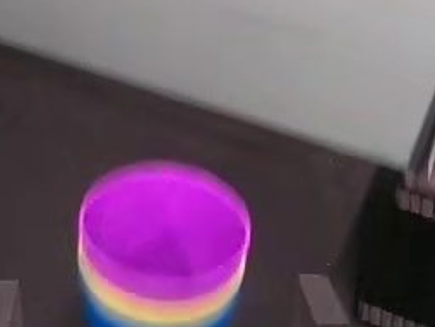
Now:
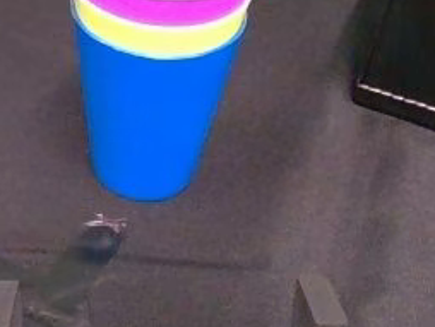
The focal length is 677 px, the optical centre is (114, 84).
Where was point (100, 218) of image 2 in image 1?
out of view
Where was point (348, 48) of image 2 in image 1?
[352, 259]
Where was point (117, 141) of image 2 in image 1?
out of view
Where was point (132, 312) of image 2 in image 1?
out of view
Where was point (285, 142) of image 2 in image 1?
out of view
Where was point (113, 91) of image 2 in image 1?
out of view
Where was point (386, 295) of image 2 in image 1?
out of view
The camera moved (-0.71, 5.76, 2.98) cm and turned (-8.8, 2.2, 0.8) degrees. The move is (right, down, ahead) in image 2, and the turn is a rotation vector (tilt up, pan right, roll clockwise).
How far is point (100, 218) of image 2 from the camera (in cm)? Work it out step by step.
In image 1: out of view, so can't triangulate
Depth: about 27.0 cm
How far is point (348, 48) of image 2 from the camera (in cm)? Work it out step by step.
In image 1: (352, 259)
Lens distortion: small
Corrected for the turn = (352, 259) rotated by (8.8, -2.2, -0.8) degrees = (319, 147)
Shift in y = 147 - 48 = 99 px
Pixels from centre = 147 - 84 = 63 px
Depth = (focal length * move down - pixels from centre * move ahead) / shift = (677 * 5.76 - 63 * 2.98) / 99 = (3899.52 - 187.74) / 99 = 3711.78 / 99 = 37.5 cm
